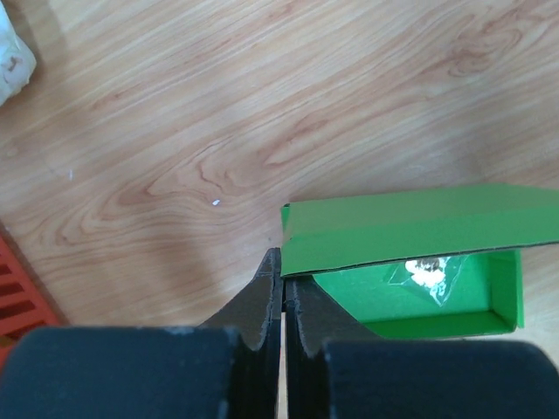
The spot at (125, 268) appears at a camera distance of 262 mm.
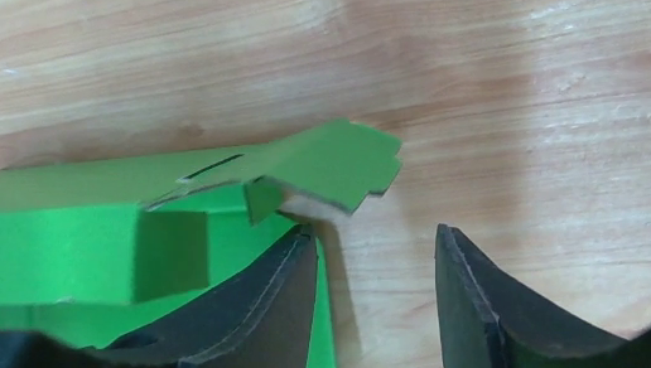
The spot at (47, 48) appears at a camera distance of 219 mm.
